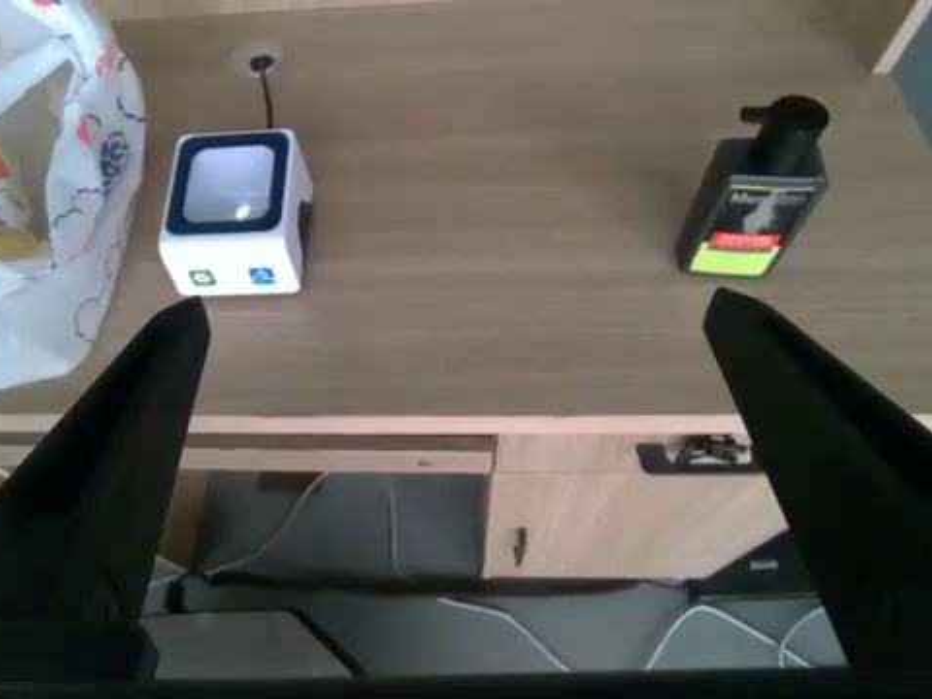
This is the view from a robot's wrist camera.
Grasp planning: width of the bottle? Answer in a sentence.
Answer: A gripper closing on the bottle needs an opening of about 69 mm.
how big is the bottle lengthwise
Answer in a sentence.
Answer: In the real world, the longest dimension of the bottle is about 129 mm.
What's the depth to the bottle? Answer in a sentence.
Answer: The distance from the camera to the bottle comes out to 391 mm.
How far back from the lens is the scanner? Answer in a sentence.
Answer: Looking through the camera, the scanner is about 453 mm away.
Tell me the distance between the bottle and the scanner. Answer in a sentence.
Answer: distance from the bottle to the scanner is roughly 340 mm
